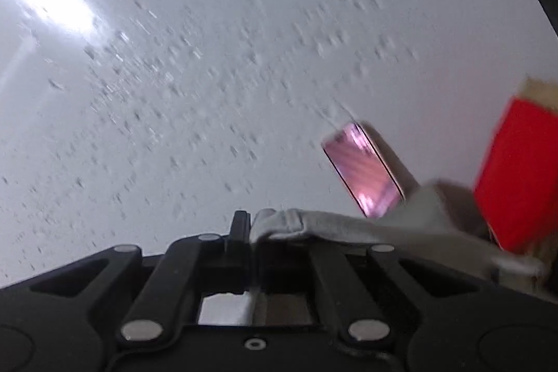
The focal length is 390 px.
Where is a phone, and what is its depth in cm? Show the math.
Pixel: (352, 152)
Edges: (344, 182), (383, 158)
Apparent size = sqrt((383 - 344)^2 + (182 - 158)^2) = 46 px
Actual size ≈ 7.6 cm
Distance = focal length * actual size / apparent size = 390 * 7.6 / 46 = 64.4 cm
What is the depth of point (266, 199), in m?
0.681
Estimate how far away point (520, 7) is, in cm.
52.8
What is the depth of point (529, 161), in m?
0.409
